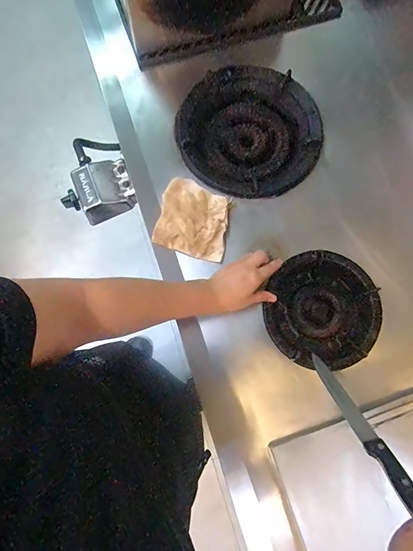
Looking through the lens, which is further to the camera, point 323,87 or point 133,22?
point 323,87

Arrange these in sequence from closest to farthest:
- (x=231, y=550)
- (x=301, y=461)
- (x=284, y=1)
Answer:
(x=301, y=461) → (x=284, y=1) → (x=231, y=550)

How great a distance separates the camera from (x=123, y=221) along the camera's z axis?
1483 millimetres

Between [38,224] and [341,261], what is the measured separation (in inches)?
53.84

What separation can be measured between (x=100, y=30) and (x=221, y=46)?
0.267 metres

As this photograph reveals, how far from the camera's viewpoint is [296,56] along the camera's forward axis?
2.475 ft

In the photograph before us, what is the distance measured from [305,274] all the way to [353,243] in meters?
0.173

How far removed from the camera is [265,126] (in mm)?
710

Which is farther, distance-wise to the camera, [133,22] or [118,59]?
[118,59]

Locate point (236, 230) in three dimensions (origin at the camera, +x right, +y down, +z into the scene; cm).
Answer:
(6.1, -9.2, 69.5)

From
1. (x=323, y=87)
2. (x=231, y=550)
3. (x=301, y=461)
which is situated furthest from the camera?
(x=231, y=550)

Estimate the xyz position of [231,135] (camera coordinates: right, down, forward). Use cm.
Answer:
(5.2, -28.9, 70.6)

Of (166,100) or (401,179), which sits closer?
(401,179)

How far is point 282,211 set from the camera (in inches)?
28.61

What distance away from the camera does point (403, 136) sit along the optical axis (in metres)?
0.709

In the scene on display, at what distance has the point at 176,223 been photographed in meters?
0.621

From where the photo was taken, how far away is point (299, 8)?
0.763 meters

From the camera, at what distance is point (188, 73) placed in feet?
2.504

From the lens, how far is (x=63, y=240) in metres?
1.520

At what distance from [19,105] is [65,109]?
0.269 metres

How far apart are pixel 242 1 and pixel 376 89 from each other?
1.087ft

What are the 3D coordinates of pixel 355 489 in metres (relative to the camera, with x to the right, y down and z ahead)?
(0.240, 0.345, 0.550)

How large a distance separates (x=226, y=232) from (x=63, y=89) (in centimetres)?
143.5
